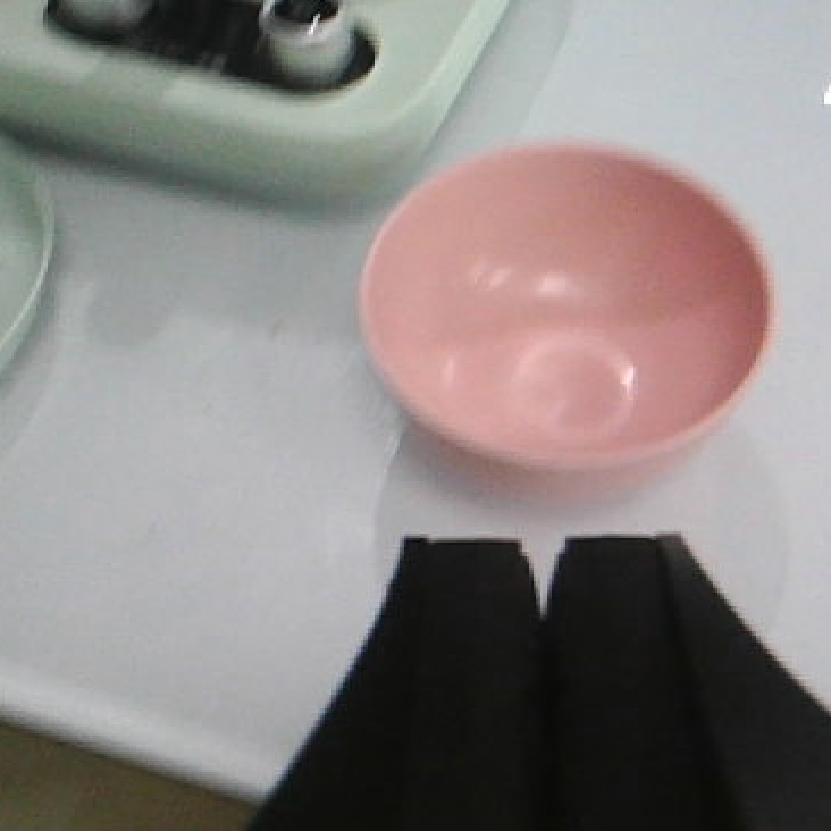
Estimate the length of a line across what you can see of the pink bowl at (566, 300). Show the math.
Physical size ≈ 13.3 cm
Opposite edges: (362, 307), (770, 307)
Apparent size = 770 − 362 = 408 px
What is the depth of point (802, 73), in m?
0.538
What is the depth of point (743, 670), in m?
0.086
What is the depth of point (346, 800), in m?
0.074
